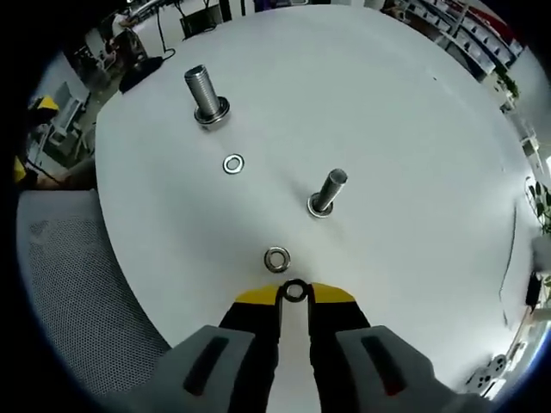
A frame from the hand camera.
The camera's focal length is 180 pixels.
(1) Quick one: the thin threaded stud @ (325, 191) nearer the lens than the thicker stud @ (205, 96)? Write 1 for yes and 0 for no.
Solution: 1
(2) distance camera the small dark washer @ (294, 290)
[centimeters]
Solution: 12.5 centimeters
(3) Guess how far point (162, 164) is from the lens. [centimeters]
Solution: 15.1 centimeters
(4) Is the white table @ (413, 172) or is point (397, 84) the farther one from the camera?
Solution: Point (397, 84)
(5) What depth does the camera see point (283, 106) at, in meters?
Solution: 0.169 meters
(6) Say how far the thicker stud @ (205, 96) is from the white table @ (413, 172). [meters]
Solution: 0.210 meters
